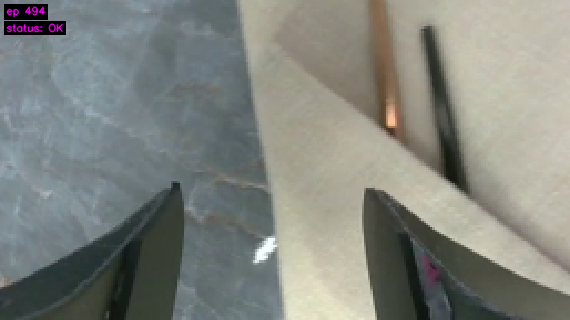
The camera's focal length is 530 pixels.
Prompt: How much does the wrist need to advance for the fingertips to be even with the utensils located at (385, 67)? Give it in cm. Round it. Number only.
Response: 7

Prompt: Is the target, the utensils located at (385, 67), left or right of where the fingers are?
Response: right

